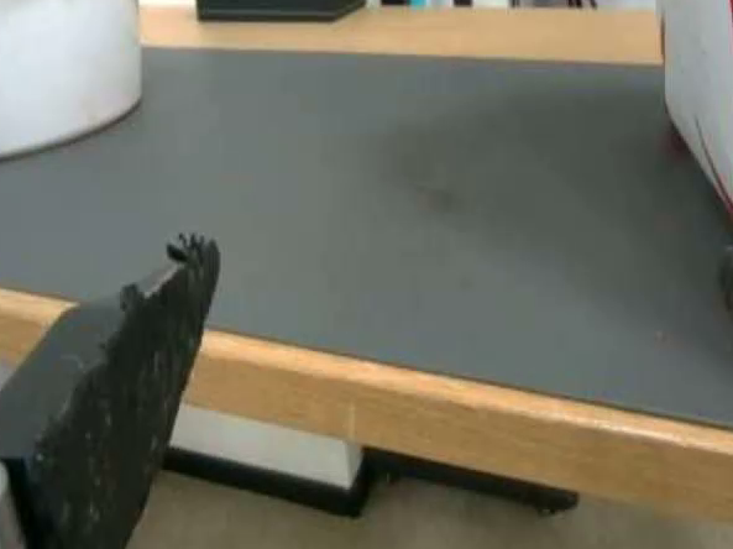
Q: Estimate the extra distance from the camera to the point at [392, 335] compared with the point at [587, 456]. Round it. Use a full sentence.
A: In this image, the point at [392, 335] is behind the point at [587, 456] by roughly 4 cm.
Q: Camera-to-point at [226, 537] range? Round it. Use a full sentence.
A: Looking through the camera, the point at [226, 537] is about 125 cm away.
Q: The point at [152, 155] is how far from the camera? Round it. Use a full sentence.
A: Along the camera's viewing axis, the point at [152, 155] is 44 cm out.
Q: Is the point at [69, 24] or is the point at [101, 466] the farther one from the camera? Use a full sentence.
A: Of the point at [69, 24] and the point at [101, 466], the one with the larger depth is the point at [69, 24].
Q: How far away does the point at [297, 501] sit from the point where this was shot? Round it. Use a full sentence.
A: The estimated depth of the point at [297, 501] from the camera is 129 cm.
